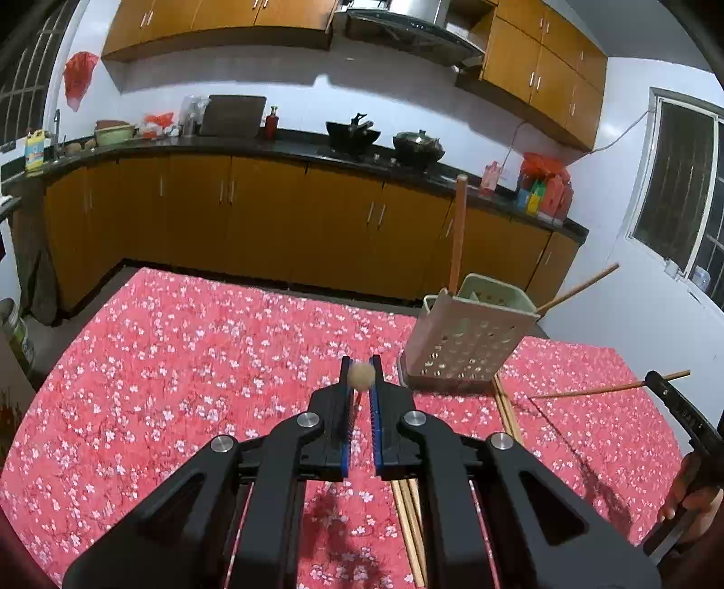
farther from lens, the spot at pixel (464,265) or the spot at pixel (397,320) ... the spot at pixel (464,265)
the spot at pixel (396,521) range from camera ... 19 centimetres
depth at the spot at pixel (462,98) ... 151 centimetres
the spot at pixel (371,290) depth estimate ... 161 centimetres
